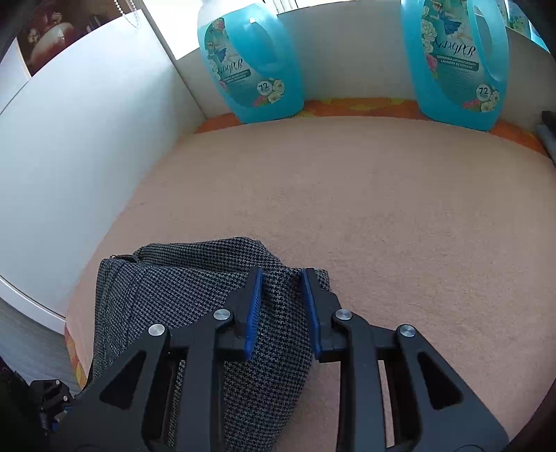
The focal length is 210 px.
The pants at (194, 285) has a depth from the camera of 119 mm.
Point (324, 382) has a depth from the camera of 99 mm.
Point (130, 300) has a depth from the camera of 111 mm.
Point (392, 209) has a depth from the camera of 156 mm.
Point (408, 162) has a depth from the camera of 180 mm.
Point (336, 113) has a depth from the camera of 290 mm.
